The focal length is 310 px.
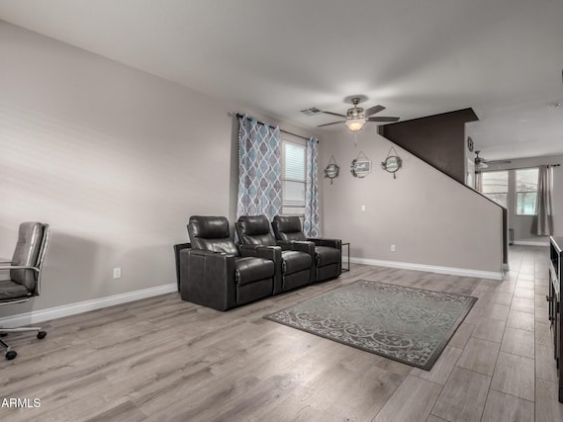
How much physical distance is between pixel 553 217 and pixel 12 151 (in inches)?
454

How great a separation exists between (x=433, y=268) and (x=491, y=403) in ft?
12.6

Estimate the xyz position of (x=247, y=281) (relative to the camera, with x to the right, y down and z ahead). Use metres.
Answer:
(-0.36, 0.76, 3.34)

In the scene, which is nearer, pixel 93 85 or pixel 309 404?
pixel 309 404

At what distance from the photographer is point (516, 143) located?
729 centimetres

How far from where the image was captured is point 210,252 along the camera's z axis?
340 cm

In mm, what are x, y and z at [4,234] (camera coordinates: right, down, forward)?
(-2475, 213, 2798)

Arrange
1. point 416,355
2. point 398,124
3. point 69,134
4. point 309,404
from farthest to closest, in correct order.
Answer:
1. point 398,124
2. point 69,134
3. point 416,355
4. point 309,404

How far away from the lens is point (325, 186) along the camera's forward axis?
6.62 m

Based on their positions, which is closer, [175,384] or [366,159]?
[175,384]

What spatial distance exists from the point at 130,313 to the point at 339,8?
3438mm

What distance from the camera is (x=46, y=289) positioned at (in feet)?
9.84

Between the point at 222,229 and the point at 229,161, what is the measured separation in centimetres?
120

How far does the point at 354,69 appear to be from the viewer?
11.7 ft

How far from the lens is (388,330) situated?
2.67 meters

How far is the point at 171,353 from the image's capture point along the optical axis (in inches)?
89.6

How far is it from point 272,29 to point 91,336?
3.10 meters

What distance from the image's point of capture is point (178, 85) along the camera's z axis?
4061 millimetres

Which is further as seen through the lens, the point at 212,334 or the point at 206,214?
the point at 206,214

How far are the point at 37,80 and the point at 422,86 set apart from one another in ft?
14.2

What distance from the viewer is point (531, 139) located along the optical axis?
6893 mm

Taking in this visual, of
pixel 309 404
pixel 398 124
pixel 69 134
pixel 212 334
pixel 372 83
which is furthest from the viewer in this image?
pixel 398 124

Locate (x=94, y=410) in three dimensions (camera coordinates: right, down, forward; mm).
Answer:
(-974, 1043, 1623)
